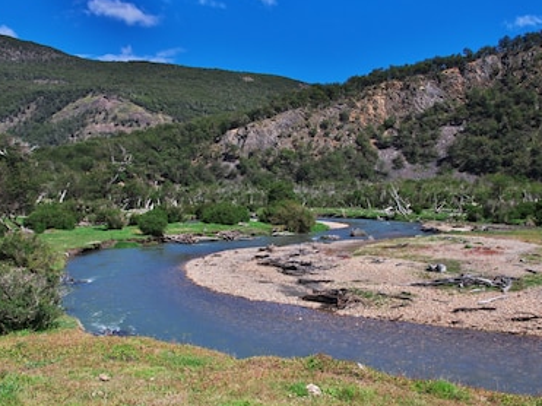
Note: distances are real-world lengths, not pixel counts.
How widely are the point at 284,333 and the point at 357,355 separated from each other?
4.92 meters

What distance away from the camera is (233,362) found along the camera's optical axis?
18.2 m

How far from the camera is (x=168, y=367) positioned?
56.2ft

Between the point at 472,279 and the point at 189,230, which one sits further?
the point at 189,230

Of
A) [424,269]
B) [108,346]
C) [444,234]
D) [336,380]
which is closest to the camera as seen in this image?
[336,380]

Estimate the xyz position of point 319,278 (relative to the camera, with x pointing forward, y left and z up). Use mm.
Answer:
(39246, -3503, -5476)

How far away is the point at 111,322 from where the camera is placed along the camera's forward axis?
1133 inches

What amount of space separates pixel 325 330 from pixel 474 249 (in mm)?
28673

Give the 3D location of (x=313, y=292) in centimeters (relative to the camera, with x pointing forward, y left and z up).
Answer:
(3441, -270, -573)

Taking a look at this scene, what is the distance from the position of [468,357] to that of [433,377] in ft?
11.1

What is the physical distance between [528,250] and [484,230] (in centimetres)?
2708

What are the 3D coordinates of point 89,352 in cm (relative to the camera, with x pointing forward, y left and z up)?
(1849, 608, -507)

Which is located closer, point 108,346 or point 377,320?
point 108,346

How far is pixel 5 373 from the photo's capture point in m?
15.0

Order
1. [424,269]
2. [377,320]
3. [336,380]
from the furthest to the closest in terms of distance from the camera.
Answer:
[424,269] → [377,320] → [336,380]

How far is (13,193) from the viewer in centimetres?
6464

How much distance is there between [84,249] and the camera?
5847 cm

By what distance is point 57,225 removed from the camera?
71.7 meters

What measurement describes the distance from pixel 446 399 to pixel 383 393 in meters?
1.88

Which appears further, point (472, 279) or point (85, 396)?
point (472, 279)

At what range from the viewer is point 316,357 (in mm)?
18375

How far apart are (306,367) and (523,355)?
989 centimetres

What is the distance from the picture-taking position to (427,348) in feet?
74.5
